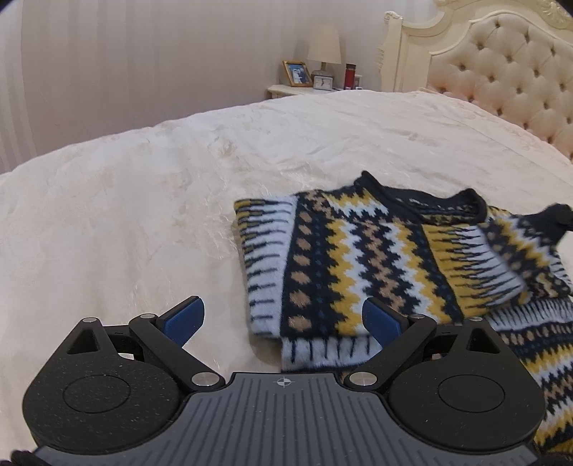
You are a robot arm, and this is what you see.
1. From the camera, how far is the point at x=317, y=351?
16.7 centimetres
2. From where the camera stands, is the point at x=179, y=382 or the point at x=404, y=323 closer?
the point at x=179, y=382
3. please estimate depth for the point at x=273, y=239
23.2 centimetres
4. So how far away from us is the point at x=225, y=147 in this picture?
37.8 centimetres
5. Could you estimate how far the point at x=296, y=36 is from the camera?
121.7 centimetres
6. Estimate the camera's range to the point at x=447, y=286.
20.8 centimetres
7. distance the point at x=179, y=382 and the point at x=404, y=323
8.4 centimetres
8. Could you tell me how far apart the point at x=296, y=36 and the point at x=225, y=147 really are?
134.3 centimetres
